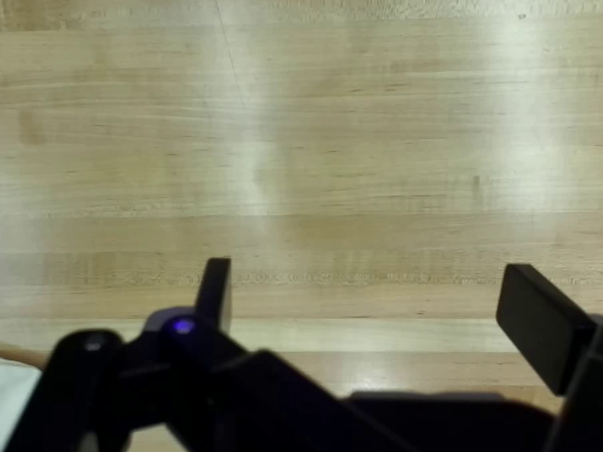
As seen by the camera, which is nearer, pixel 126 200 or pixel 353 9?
pixel 353 9

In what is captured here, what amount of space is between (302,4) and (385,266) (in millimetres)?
189

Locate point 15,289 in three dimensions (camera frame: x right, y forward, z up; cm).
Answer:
(-21.9, 36.6, -4.8)

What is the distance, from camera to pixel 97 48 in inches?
12.95

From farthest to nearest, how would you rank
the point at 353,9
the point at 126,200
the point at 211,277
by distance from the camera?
the point at 126,200
the point at 353,9
the point at 211,277

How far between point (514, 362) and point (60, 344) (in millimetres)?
351

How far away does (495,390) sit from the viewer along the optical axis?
14.87 inches

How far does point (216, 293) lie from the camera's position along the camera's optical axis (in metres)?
0.130

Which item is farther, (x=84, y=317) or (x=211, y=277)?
(x=84, y=317)

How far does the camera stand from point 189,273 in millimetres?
362

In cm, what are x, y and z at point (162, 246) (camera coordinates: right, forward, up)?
(-10.3, 35.8, -1.5)

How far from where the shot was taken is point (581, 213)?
1.153ft

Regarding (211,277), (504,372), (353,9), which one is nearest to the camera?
(211,277)

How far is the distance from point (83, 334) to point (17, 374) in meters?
0.333

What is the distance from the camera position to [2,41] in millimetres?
328

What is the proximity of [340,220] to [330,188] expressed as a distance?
0.024 meters

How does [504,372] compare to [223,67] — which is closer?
[223,67]

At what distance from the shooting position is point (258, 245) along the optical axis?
1.173ft

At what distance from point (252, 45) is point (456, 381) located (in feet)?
0.940

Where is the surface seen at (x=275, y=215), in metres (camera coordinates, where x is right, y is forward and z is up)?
(-0.019, 0.353, 0.008)

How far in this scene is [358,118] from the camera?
33.9cm

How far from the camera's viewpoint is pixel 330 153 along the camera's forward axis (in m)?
0.344

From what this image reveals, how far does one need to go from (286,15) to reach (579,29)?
19.0 cm
